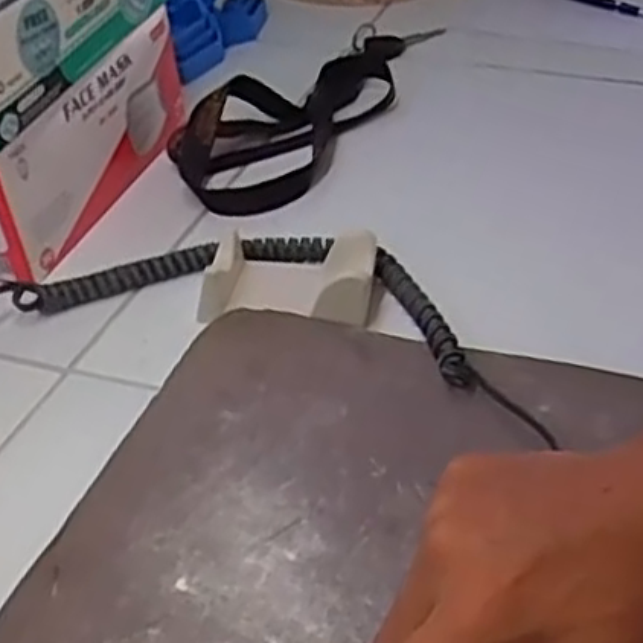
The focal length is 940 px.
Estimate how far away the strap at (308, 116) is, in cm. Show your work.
Edge pixels: (195, 196), (446, 29)
True size ≈ 21.6 cm
Size in the image = sqrt((446 - 195)^2 + (196 - 29)^2) = 301 px
Depth = focal length * true size / size in the image = 940 * 21.6 / 301 = 67.5 cm
